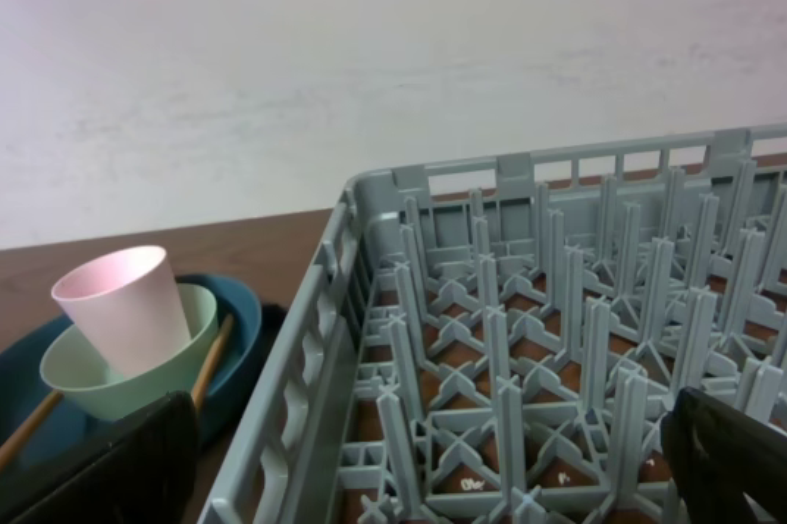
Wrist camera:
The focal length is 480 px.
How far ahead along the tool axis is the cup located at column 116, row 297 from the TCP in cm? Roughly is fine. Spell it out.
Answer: Twenty centimetres.
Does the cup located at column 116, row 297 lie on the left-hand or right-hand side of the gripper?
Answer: Left.
